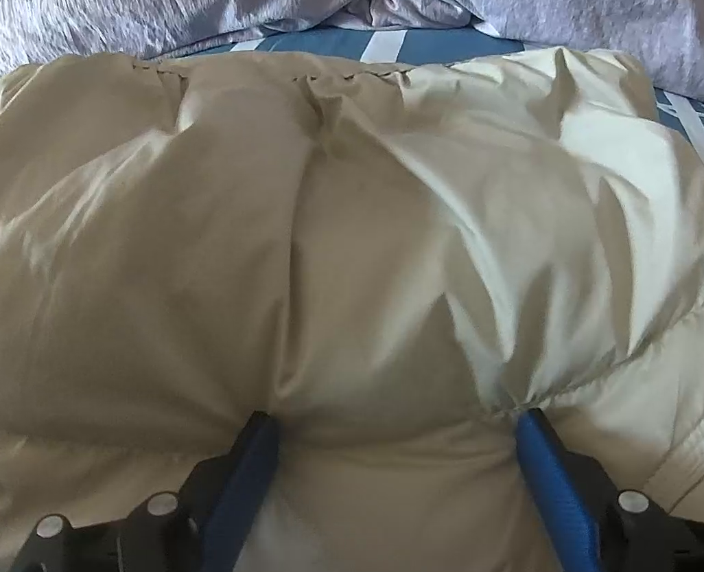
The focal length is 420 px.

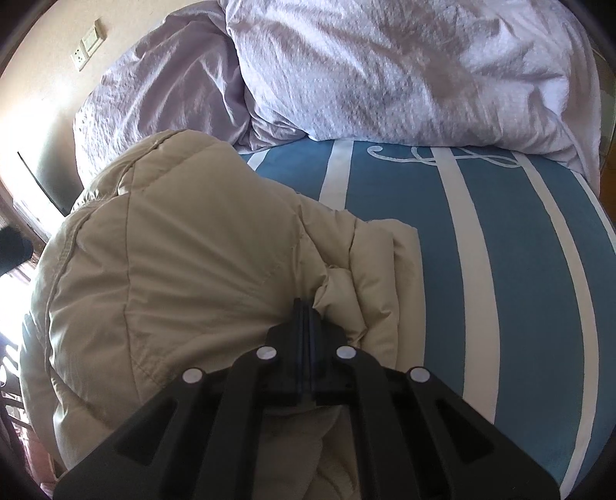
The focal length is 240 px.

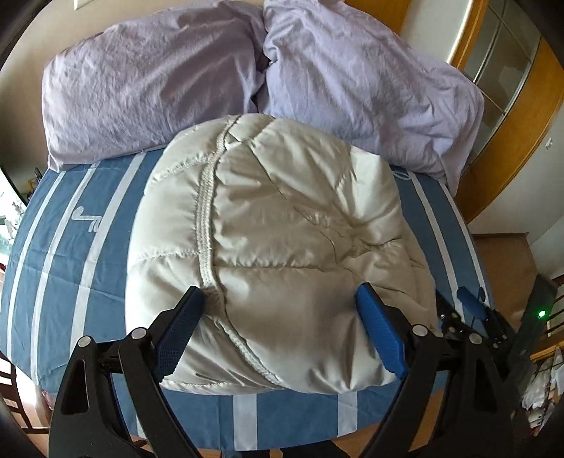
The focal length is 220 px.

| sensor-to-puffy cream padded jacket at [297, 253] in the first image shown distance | 0.110 m |
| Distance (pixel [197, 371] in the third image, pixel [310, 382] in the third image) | 0.062 m |
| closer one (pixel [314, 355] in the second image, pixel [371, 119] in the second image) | pixel [314, 355] in the second image |
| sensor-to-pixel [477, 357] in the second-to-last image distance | 0.113 m |
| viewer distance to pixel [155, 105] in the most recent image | 0.302 m |
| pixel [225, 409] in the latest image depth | 0.181 m |
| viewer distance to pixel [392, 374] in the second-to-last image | 0.070 m |
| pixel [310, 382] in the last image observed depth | 0.094 m |
